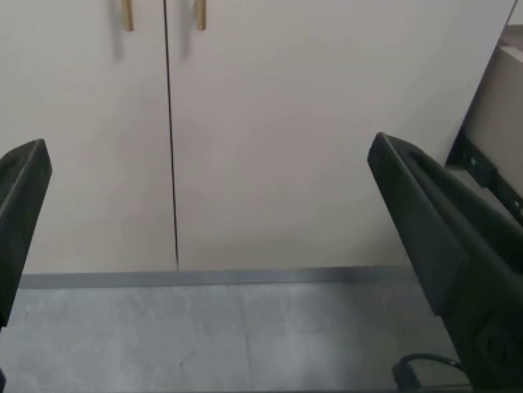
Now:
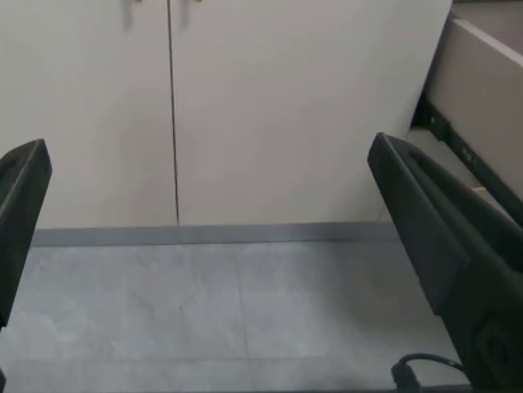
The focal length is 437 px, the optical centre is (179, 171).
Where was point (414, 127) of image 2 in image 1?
[451, 165]
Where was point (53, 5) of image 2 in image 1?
[28, 34]
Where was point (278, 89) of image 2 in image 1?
[294, 127]
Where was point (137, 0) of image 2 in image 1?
[128, 27]
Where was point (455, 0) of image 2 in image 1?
[508, 24]
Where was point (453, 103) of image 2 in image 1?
[499, 144]
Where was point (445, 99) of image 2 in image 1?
[489, 139]
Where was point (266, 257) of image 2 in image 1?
[275, 301]
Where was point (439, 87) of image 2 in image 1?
[483, 124]
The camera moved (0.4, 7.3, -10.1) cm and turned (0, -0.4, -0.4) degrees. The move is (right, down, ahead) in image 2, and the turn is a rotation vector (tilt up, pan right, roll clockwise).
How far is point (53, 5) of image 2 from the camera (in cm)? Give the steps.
Match in image 1: (28, 34)
Lens distortion: small
Without the rotation = (28, 34) rotated by (0, 0.4, 0.4) degrees = (32, 33)
Parallax in y = 33 - 5 = 28 px
Pixels from centre = 33 - 171 = -138 px
Depth = (focal length * move down - pixels from centre * move ahead) / parallax = (437 * 7.3 - (-138) * (-10.1)) / 28 = (3190.1 - 1393.8) / 28 = 1796.3 / 28 = 64.2 cm
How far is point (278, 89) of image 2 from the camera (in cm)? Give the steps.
Match in image 1: (294, 127)
Lens distortion: small
Without the rotation = (294, 127) rotated by (0, 0.4, 0.4) degrees = (298, 128)
Parallax in y = 128 - 89 = 39 px
Pixels from centre = 128 - 171 = -43 px
Depth = (focal length * move down - pixels from centre * move ahead) / parallax = (437 * 7.3 - (-43) * (-10.1)) / 39 = (3190.1 - 434.3) / 39 = 2755.8 / 39 = 70.7 cm
